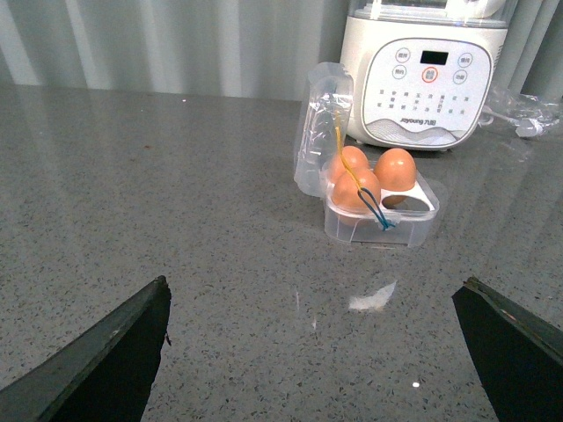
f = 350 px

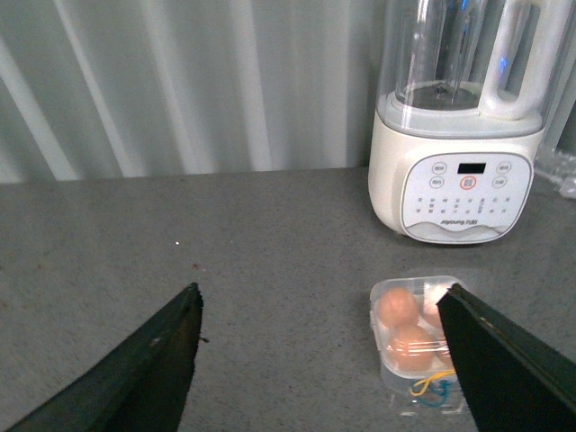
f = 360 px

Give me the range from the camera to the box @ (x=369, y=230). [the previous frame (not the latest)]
Its depth is about 12.2 inches.
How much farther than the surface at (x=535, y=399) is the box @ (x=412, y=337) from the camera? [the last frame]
The gap is 10.0 inches.
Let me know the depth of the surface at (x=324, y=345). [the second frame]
I'd estimate 15.4 inches.
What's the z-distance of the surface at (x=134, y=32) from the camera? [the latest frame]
23.9 inches or so.
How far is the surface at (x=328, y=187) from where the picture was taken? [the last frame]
27.1 inches from the camera.
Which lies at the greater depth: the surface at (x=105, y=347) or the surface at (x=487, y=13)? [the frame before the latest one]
The surface at (x=487, y=13) is further away.
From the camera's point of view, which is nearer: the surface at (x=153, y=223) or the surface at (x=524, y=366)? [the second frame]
The surface at (x=524, y=366).
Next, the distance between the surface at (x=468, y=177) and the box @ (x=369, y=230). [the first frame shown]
Close to 9.2 inches.
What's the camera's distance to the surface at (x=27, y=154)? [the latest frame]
29.6 inches or so.
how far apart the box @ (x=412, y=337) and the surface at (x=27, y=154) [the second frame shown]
It comes to 32.5 inches.
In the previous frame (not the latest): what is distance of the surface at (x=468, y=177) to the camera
It's 18.0 inches away.
